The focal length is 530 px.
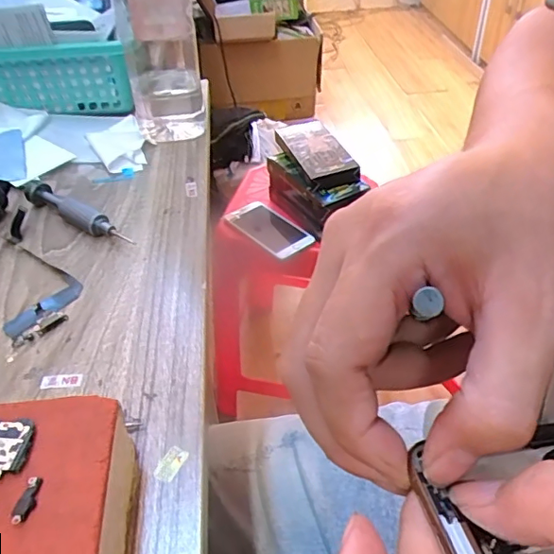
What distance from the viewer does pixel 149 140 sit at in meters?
0.475

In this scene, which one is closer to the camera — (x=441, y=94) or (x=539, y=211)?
(x=539, y=211)

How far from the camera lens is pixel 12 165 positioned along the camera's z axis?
42.7 cm

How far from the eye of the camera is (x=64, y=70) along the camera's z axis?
490 mm

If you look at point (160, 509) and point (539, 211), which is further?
point (160, 509)

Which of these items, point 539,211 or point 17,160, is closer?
point 539,211

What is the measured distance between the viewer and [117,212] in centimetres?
38.9

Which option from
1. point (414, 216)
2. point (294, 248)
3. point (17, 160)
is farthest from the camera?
point (294, 248)

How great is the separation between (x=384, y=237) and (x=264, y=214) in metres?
0.769

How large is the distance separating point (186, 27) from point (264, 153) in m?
0.421

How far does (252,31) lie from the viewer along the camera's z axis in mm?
1894

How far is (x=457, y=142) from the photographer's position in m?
2.227

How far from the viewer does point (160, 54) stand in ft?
5.279

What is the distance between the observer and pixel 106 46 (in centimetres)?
46.5

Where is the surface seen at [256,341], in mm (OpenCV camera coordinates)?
(-49, 156, 1287)

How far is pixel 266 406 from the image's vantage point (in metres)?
1.185

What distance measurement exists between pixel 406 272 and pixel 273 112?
7.393 feet

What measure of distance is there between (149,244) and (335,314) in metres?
0.217

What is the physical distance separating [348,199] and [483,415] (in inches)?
26.81

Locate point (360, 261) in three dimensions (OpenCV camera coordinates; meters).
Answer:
(0.027, -0.005, 0.173)

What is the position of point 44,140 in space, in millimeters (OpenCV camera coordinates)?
(-202, -119, 465)

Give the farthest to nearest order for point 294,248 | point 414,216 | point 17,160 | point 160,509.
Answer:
point 294,248 > point 17,160 > point 160,509 > point 414,216

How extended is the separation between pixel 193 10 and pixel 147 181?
52.92 inches
